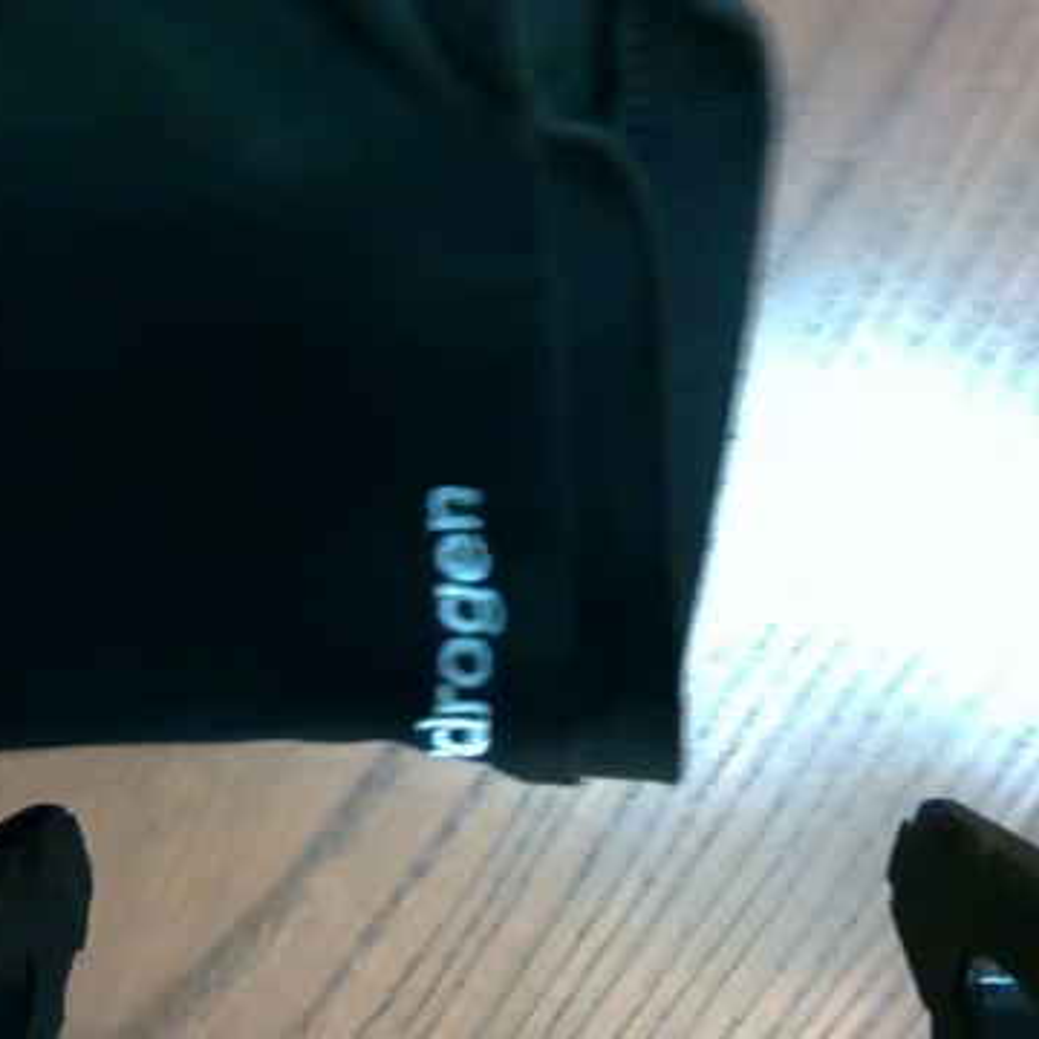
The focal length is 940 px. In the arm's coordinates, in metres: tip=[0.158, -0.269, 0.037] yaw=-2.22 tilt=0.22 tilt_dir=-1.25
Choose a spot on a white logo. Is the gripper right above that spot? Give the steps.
White logo: pixel (471, 610)
Where the gripper would land: (458, 711)
Gap right in the picture ≈ 0.002 m
Gap up in the picture ≈ 0.014 m
Picture right, in the arm's axes = (cos(yaw), sin(yaw)) = (cos(-2.22), sin(-2.22)) = (-0.605, -0.797)
Picture up, in the arm's axes = (-sin(yaw), cos(yaw)) = (0.797, -0.605)
Move = gap right · picture right + gap up · picture up = 0.002 · (-0.605, -0.797) + 0.014 · (0.797, -0.605) = (0.010, -0.010) m
New position = tip + move = (0.158, -0.269) + (0.010, -0.010) = (0.168, -0.279) m
Distance to move = √(0.010² + (-0.010)²) = 0.014 m
Lined up (within 0.02 m)? 0.014 < 0.02, so yes
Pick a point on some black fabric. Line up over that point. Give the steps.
Black fabric: pixel (157, 330)
Where the gripper would land: (458, 711)
Gap right in the picture ≈ -0.037 m
Gap up in the picture ≈ 0.049 m
Picture right, in the arm's axes = (cos(yaw), sin(yaw)) = (cos(-2.22), sin(-2.22)) = (-0.605, -0.797)
Picture up, in the arm's axes = (-sin(yaw), cos(yaw)) = (0.797, -0.605)
Move = gap right · picture right + gap up · picture up = -0.037 · (-0.605, -0.797) + 0.049 · (0.797, -0.605) = (0.061, 0.000) m
New position = tip + move = (0.158, -0.269) + (0.061, 0.000) = (0.219, -0.269) m
Distance to move = √(0.061² + 0.000²) = 0.061 m
Lined up to begin with (within 0.02 m)? 0.061 ≥ 0.02, so no
